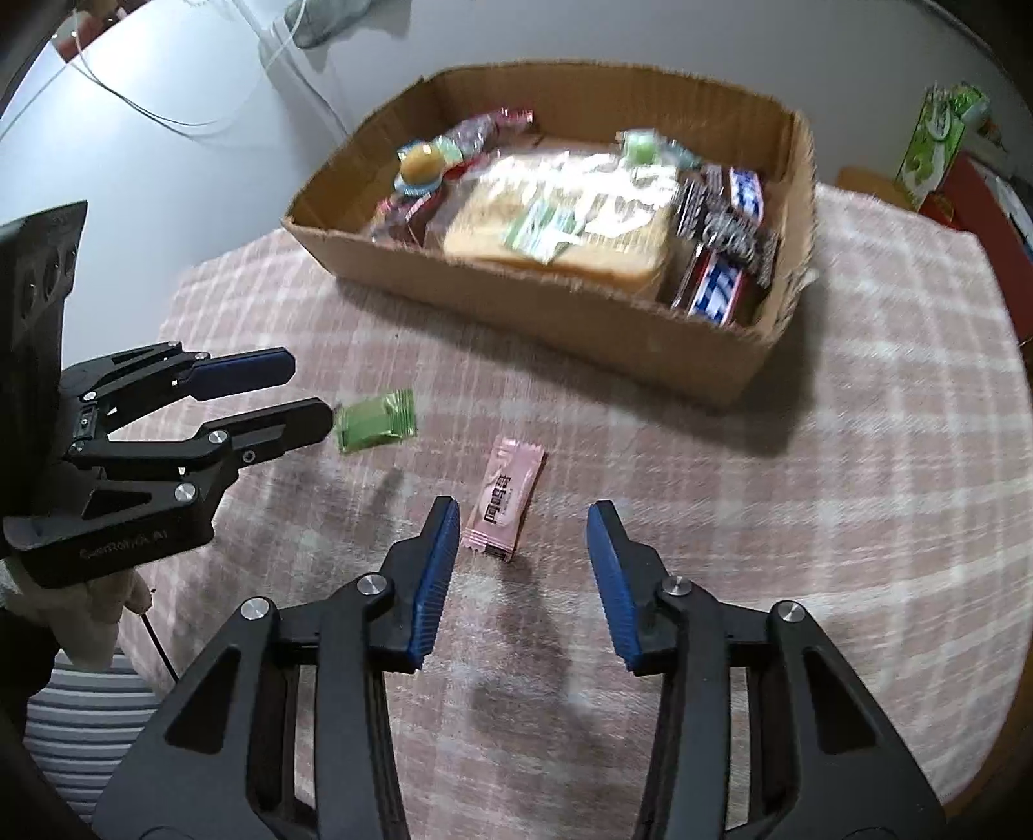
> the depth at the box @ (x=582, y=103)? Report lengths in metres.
0.196 m.
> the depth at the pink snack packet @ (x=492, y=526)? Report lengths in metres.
0.156 m.
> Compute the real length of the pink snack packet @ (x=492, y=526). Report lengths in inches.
Best guess, 1.9 in.
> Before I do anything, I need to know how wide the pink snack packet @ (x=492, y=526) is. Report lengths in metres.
It's about 0.019 m across.
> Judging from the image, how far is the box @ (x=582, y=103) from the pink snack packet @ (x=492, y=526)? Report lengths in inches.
9.8 in
